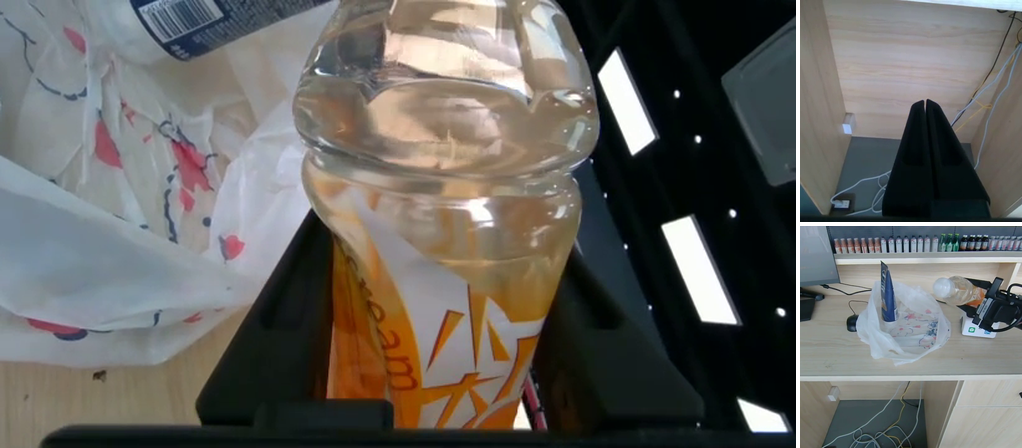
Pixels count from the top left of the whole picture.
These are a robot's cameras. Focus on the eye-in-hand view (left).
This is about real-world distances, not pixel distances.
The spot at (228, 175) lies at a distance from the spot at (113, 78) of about 9.4 cm.
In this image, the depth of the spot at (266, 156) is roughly 32.1 cm.
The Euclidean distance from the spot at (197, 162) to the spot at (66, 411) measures 18.4 cm.
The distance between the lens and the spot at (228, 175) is 30.5 cm.
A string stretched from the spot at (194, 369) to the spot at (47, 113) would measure 14.4 cm.
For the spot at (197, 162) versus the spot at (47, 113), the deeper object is the spot at (197, 162).
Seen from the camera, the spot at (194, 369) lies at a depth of 22.5 cm.
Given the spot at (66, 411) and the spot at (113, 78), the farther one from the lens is the spot at (113, 78).
